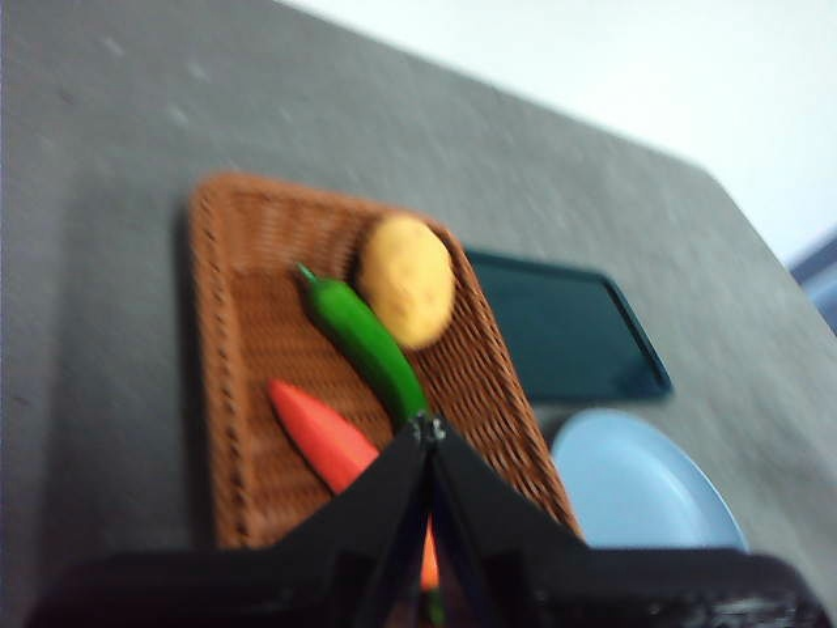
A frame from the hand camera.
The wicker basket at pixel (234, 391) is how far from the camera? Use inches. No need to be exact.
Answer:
It's 11 in away.
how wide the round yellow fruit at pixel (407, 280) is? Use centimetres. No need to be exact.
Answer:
7 cm wide.
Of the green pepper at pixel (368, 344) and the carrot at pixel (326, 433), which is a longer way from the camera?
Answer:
The green pepper sits farther back.
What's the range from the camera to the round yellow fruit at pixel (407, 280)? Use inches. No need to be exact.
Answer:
Close to 15 in.
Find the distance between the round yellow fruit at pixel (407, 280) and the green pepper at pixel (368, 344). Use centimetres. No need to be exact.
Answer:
I get 5 cm.
